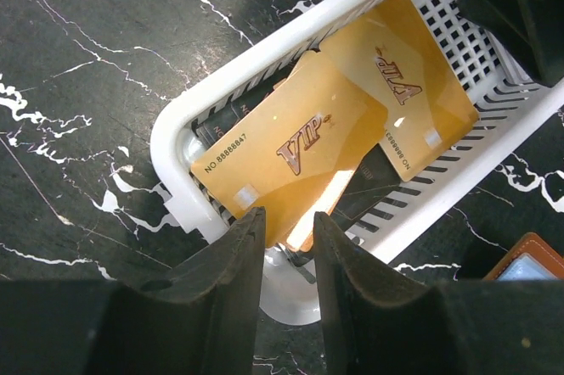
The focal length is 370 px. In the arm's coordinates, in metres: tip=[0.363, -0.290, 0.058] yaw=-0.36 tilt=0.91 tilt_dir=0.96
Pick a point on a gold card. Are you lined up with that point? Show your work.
Gold card: at (279, 165)
Going straight down, the gripper lands at: (270, 212)
Error right in the picture ≈ 0.005 m
Error up in the picture ≈ 0.022 m
Picture right, in the arm's axes = (cos(yaw), sin(yaw)) = (cos(-0.36), sin(-0.36)) = (0.936, -0.352)
Picture up, in the arm's axes = (-sin(yaw), cos(yaw)) = (0.352, 0.936)
Move = error right · picture right + error up · picture up = 0.005 · (0.936, -0.352) + 0.022 · (0.352, 0.936) = (0.012, 0.019) m
Goal = tip + move = (0.363, -0.290) + (0.012, 0.019) = (0.375, -0.271) m
Length of the move = √(0.012² + 0.019²) = 0.022 m
Lined up (within 0.02 m)? 0.022 ≥ 0.02, so no
